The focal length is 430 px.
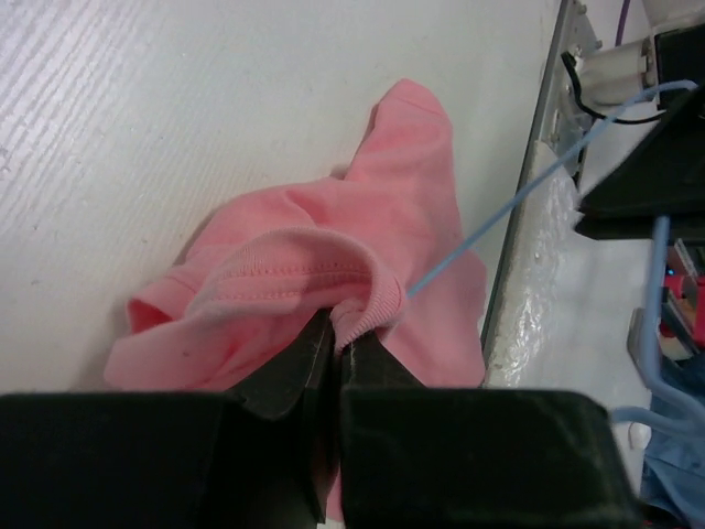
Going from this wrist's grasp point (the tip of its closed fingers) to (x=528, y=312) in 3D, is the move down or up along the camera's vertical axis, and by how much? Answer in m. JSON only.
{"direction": "down", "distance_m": 0.027}

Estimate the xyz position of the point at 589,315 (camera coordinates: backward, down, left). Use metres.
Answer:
(-0.583, 0.062, -0.320)

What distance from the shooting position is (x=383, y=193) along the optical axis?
26.0 cm

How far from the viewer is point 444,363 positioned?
26.3cm

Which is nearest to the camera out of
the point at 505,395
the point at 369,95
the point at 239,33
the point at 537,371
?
the point at 505,395

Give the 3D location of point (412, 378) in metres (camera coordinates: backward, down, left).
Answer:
(-0.084, 0.021, -0.011)

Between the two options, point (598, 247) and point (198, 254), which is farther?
point (598, 247)

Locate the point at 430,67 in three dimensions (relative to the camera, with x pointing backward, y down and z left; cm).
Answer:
(-32.7, -15.5, -5.7)

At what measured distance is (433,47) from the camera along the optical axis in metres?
0.33

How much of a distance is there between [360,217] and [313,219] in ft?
0.10

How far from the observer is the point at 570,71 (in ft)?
1.48

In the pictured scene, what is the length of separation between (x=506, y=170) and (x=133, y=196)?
33.8 centimetres

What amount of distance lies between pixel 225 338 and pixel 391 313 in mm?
72

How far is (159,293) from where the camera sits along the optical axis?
0.579 feet

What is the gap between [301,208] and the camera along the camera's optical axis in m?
0.22

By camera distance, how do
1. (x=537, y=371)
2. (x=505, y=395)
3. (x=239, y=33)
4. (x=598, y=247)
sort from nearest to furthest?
(x=505, y=395) → (x=239, y=33) → (x=537, y=371) → (x=598, y=247)

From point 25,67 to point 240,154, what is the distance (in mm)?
91

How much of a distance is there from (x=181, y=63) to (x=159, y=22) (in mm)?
18

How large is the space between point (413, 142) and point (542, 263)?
0.26 meters

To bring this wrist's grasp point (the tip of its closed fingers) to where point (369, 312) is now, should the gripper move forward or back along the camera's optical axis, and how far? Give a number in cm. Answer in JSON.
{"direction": "back", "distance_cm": 3.4}

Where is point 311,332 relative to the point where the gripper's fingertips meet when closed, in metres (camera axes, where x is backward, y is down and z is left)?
(0.033, 0.000, 0.006)

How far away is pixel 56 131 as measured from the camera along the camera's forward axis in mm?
167

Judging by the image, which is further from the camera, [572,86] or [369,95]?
[572,86]

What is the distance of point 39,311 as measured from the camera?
0.17 meters

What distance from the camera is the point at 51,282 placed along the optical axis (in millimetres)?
168

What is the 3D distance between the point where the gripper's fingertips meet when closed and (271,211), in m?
0.09

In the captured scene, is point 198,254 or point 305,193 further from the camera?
point 305,193
